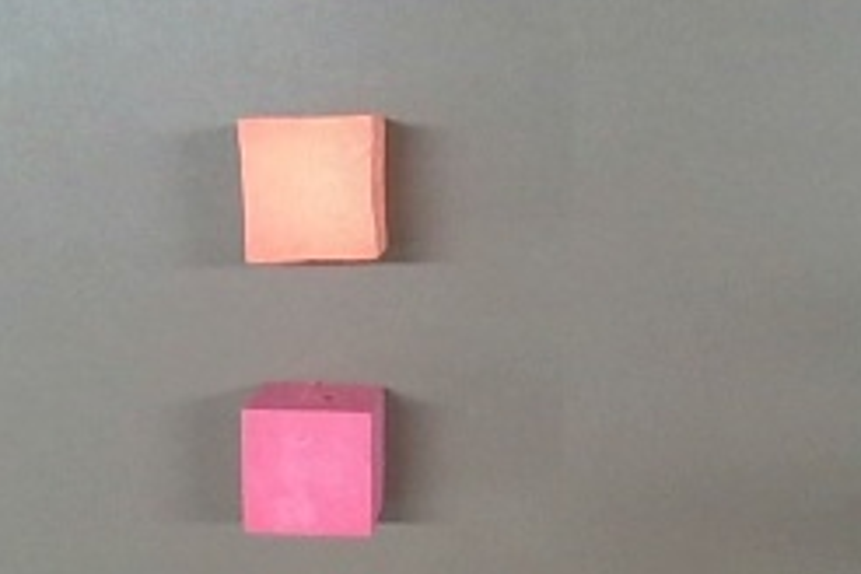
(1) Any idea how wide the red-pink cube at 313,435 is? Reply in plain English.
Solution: Around 0.064 meters, I'd say.
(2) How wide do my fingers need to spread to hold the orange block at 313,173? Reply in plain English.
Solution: Around 0.060 meters across.
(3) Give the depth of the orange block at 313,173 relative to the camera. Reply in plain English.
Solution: About 0.584 meters.
